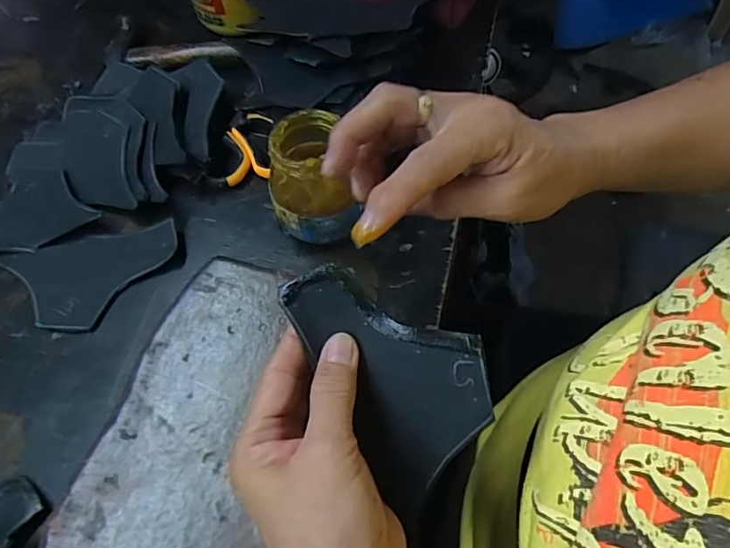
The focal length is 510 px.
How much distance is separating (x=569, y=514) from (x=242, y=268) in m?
0.253

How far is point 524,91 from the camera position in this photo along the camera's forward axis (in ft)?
5.007

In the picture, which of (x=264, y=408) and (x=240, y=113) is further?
(x=240, y=113)

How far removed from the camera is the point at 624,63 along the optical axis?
1.488 metres

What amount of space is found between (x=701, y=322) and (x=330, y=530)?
6.65 inches

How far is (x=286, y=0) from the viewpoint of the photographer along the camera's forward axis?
495 millimetres

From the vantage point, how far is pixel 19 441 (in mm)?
341

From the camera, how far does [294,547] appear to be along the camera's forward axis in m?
0.201

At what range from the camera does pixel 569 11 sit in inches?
65.55

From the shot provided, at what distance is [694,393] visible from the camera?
0.192 m

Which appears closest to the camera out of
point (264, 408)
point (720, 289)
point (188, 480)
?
point (720, 289)

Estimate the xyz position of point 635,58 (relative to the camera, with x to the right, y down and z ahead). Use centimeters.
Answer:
(79.1, -63.0, 148.5)

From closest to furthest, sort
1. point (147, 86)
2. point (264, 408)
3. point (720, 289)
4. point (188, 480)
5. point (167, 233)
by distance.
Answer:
1. point (720, 289)
2. point (264, 408)
3. point (188, 480)
4. point (167, 233)
5. point (147, 86)

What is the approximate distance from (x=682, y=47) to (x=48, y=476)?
5.799ft

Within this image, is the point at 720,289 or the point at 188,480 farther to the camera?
the point at 188,480

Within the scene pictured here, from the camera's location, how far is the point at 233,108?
457 millimetres

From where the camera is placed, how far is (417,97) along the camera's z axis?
0.253 metres

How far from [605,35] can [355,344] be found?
1.923 m

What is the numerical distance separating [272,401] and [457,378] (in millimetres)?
88

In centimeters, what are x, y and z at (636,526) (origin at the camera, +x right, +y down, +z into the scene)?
(9.9, 9.2, 18.7)

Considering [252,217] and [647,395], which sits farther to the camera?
[252,217]

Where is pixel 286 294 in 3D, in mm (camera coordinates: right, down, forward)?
(-39, 10, 258)

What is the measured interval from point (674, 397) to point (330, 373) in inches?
5.64
